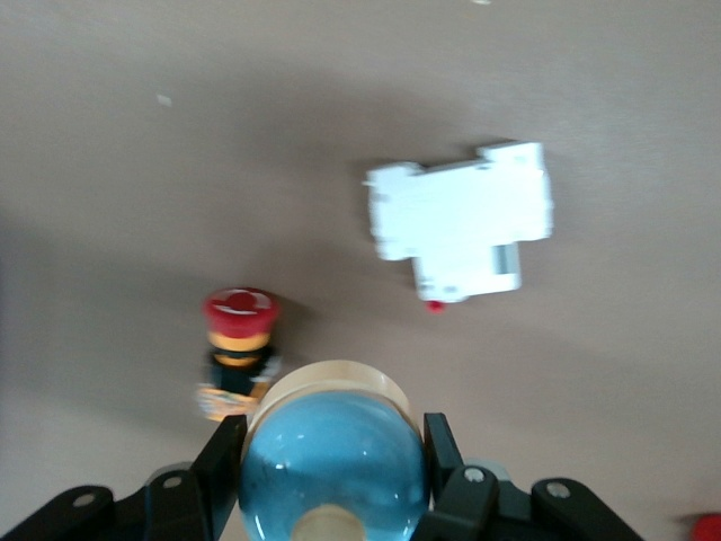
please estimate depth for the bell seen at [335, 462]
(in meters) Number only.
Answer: 0.115
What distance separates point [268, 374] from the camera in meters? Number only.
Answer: 0.260
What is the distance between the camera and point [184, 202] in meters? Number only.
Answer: 0.248
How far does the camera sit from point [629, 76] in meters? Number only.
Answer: 0.200
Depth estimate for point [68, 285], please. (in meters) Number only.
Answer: 0.276
